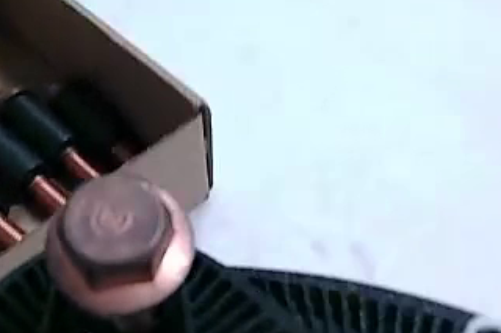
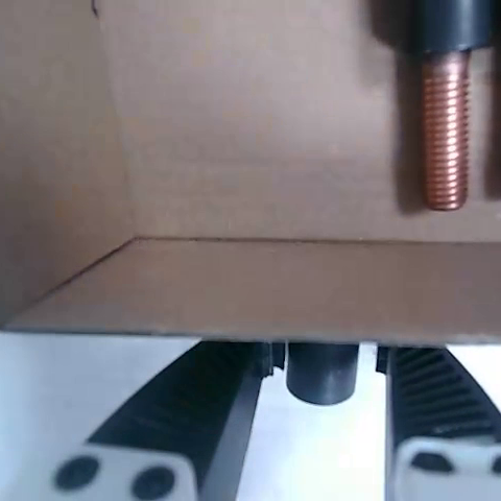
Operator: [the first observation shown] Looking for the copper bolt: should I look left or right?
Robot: left
